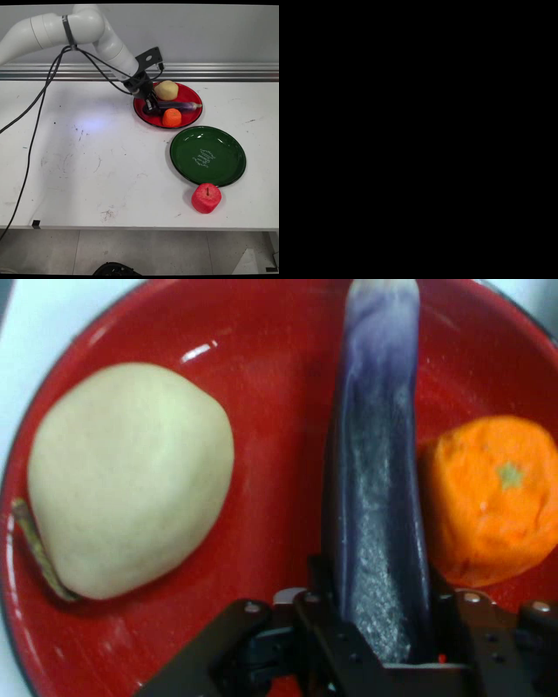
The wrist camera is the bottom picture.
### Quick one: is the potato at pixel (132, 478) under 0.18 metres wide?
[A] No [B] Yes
[B] Yes

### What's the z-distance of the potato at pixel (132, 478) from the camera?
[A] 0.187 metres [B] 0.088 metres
[A] 0.187 metres

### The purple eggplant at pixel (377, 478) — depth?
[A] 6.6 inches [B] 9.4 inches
[A] 6.6 inches

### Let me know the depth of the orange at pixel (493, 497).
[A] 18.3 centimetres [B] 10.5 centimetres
[A] 18.3 centimetres

